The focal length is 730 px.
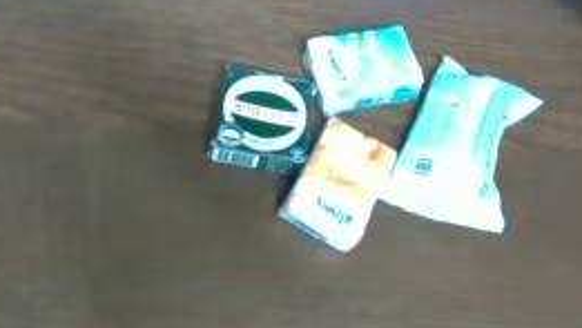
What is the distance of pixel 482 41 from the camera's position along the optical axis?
0.581 meters

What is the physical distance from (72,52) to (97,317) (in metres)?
0.189

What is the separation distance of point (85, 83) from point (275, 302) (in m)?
0.196

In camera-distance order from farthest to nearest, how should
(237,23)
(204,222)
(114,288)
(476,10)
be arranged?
(476,10), (237,23), (204,222), (114,288)

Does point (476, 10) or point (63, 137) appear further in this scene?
point (476, 10)

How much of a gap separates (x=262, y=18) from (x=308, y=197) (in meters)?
0.157

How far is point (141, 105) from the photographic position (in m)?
0.493

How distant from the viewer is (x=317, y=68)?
0.506 meters

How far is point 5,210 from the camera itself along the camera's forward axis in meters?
0.441

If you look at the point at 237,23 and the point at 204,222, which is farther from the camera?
the point at 237,23

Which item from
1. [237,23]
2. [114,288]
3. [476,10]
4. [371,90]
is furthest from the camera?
[476,10]

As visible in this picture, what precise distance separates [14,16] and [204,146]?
163 mm

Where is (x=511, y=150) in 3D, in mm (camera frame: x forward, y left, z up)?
(544, -158, 9)

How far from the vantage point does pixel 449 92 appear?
0.517 metres

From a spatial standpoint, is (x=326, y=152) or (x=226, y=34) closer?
(x=326, y=152)

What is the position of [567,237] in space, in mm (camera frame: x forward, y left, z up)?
(524, -192, -53)

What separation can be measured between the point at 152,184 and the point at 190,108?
0.063 metres

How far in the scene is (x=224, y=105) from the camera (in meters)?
0.480

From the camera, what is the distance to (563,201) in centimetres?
53.5

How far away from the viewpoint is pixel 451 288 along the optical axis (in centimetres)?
48.7

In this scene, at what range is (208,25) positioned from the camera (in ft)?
1.747

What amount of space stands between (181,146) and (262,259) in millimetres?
94

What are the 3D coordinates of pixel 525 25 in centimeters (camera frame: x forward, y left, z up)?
(59.6, -18.1, 10.6)
